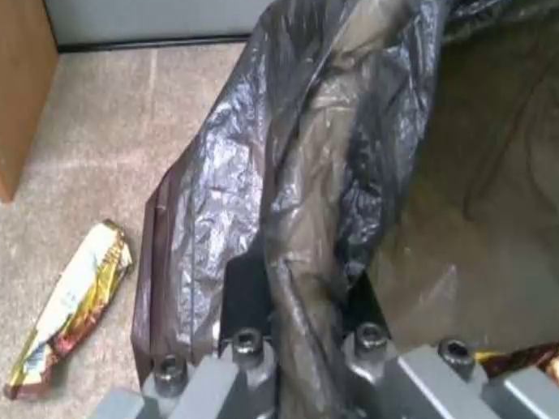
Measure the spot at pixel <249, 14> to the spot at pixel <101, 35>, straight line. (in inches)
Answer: 12.2 inches
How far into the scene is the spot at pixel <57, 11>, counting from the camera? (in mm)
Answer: 765 millimeters
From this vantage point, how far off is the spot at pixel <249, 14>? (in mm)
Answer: 841 millimeters
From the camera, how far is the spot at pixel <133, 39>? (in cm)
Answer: 82.8 centimeters
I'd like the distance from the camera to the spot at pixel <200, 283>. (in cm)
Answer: 14.5 centimeters
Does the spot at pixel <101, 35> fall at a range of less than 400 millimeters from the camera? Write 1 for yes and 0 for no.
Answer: 0
